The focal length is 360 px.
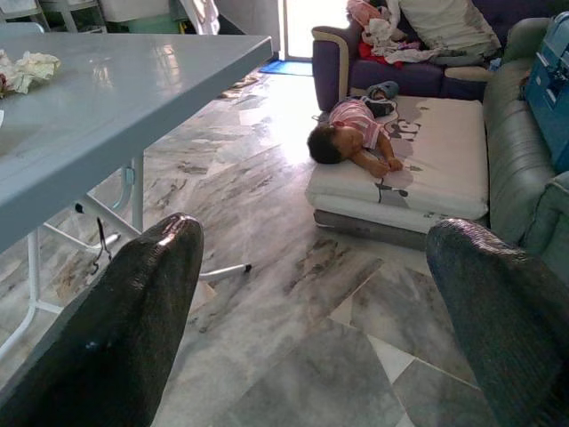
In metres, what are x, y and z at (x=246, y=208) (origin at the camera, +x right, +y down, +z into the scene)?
(-0.162, 0.000, 1.522)

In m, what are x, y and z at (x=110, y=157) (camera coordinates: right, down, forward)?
(-0.204, -0.060, 0.424)

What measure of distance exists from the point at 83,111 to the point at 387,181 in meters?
0.960

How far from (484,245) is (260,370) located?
982mm

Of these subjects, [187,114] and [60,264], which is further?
[60,264]

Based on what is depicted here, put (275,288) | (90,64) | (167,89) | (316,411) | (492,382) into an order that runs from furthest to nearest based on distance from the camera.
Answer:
(275,288) → (316,411) → (90,64) → (167,89) → (492,382)

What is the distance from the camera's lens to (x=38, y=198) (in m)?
0.347

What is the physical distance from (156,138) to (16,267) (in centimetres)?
115.8

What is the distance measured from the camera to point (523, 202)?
0.856 m

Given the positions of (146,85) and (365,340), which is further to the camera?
(365,340)

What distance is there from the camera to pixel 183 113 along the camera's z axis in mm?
544

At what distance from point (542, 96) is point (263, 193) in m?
1.036

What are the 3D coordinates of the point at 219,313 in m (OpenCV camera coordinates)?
(-0.202, 0.320, 1.108)

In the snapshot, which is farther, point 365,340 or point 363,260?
point 363,260

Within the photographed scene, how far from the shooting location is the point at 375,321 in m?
1.062

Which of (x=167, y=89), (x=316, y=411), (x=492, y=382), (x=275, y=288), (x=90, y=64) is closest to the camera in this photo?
(x=492, y=382)

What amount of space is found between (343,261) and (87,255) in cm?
92.3

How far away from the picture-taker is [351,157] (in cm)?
133.0

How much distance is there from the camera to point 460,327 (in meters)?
0.088

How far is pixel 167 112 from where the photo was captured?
512 mm

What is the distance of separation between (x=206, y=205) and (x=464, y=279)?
4.975 feet

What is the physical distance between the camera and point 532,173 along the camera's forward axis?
2.950 ft

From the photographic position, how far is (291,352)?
0.995 m
